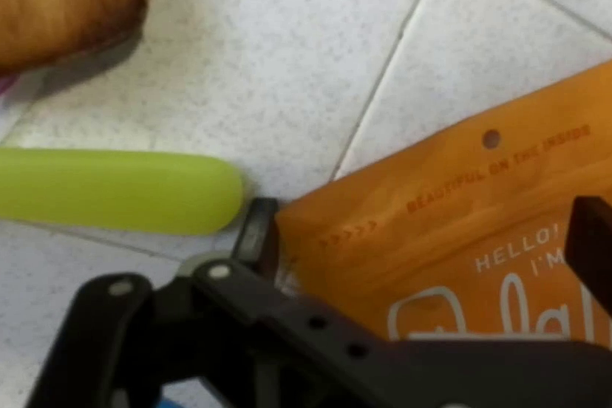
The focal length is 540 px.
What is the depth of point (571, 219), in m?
0.161
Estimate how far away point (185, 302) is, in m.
0.112
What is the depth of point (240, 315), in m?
0.100
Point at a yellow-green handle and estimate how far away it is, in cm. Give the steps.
Pixel: (156, 192)
Edges: (38, 220), (44, 149)
Size in the image = sqrt((44 - 38)**2 + (220 - 149)**2) = 71 px
Actual size ~ 1.8 cm
Depth = focal length * actual size / size in the image = 540 * 1.8 / 71 = 13.7 cm
